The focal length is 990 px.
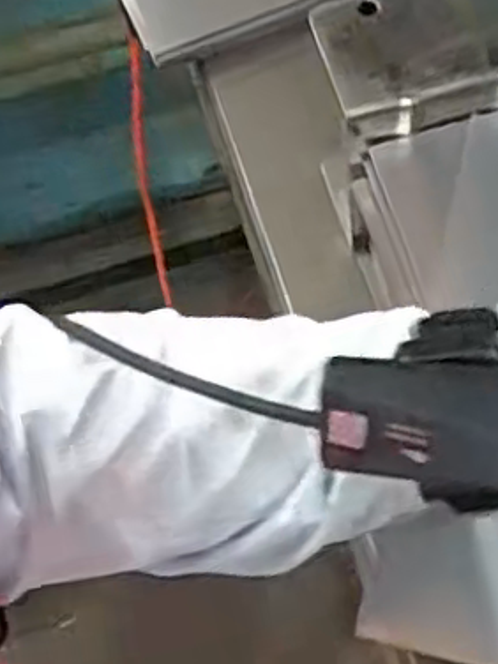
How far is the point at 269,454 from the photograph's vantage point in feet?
1.039

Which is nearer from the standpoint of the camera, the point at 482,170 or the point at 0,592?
the point at 0,592

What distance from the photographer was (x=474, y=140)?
1.583 feet

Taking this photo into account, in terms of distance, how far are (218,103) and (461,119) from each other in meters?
0.239

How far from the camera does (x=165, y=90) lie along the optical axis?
52.78 inches

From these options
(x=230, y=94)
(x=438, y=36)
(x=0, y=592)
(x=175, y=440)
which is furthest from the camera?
(x=230, y=94)

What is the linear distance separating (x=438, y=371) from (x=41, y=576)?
6.59 inches

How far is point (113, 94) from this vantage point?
135.1 cm

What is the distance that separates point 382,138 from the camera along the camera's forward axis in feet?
1.585

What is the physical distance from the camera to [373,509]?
0.326m

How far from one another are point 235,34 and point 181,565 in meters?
0.405

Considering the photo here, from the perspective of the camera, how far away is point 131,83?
4.397ft

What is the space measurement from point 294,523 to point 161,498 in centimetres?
4.4

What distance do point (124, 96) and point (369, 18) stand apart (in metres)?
0.915

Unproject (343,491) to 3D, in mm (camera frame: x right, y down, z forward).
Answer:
(30, 51, 314)

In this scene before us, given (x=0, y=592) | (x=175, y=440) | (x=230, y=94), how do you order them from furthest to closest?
1. (x=230, y=94)
2. (x=0, y=592)
3. (x=175, y=440)

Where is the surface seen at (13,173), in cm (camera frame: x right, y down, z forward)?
(-32.5, -22.1, 141.3)

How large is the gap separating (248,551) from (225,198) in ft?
4.404

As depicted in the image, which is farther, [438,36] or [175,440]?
[438,36]

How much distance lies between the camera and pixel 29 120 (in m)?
1.364

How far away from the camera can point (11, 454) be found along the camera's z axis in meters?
0.327

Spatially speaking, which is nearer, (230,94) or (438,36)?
(438,36)

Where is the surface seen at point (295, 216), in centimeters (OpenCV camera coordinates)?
(3.5, -8.4, 71.8)
